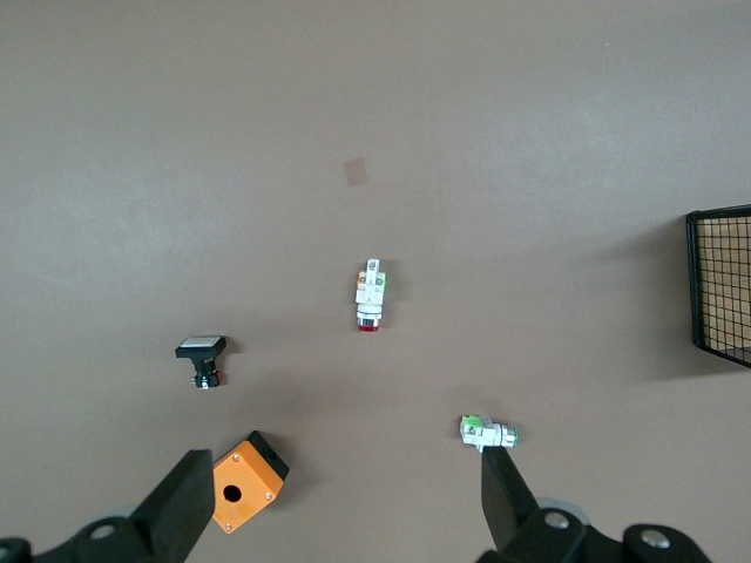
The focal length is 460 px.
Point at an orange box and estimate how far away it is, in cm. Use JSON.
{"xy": [248, 481], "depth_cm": 51.6}
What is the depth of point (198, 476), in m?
0.14
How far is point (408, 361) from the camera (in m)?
0.55
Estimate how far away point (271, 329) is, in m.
0.56
